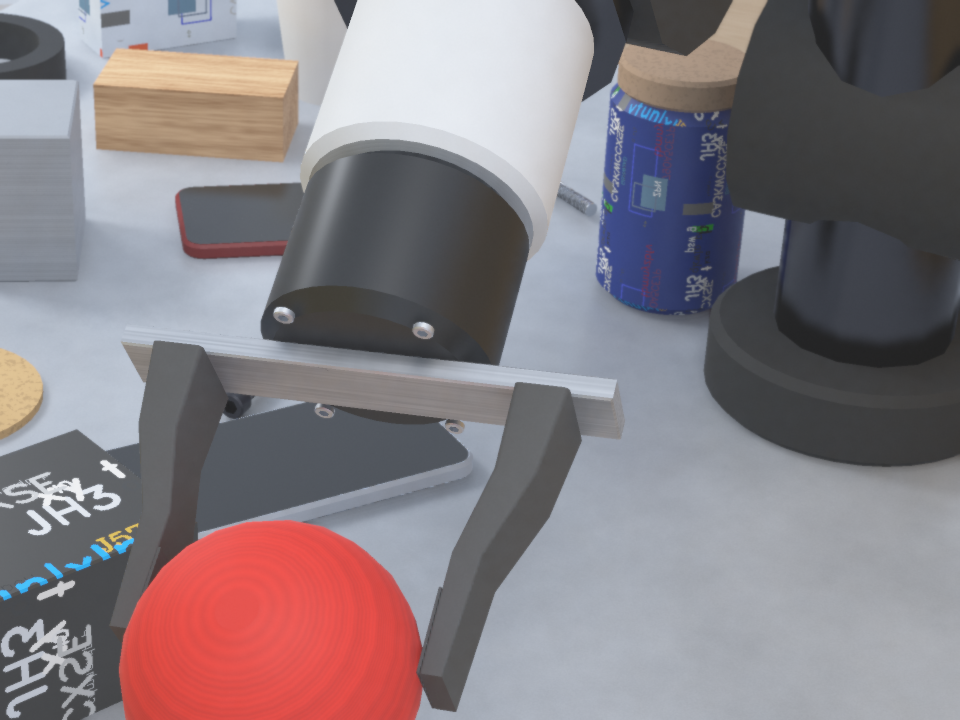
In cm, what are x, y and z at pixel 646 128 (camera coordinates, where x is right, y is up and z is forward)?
(7.7, 10.7, 94.9)

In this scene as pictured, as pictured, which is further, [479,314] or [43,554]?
[43,554]

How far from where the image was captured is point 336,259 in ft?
1.57

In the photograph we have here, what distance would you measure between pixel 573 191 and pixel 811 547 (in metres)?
0.33

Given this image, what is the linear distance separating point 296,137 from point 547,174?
672 millimetres

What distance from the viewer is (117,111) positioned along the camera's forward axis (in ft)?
3.70

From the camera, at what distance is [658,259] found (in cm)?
97.6

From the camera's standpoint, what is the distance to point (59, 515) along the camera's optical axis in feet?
2.32

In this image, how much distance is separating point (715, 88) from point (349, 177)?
474 millimetres

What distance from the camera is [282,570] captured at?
42.9cm

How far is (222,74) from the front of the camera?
1142 mm

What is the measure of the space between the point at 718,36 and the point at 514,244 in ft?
11.38

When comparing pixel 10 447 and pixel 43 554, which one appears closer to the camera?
pixel 43 554

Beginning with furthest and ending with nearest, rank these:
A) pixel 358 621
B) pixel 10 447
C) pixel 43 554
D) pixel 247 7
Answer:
pixel 247 7, pixel 10 447, pixel 43 554, pixel 358 621

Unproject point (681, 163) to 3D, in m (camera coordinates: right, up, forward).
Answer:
(0.093, 0.091, 0.951)

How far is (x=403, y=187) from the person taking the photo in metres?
0.49

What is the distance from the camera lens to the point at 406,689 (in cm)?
43.5
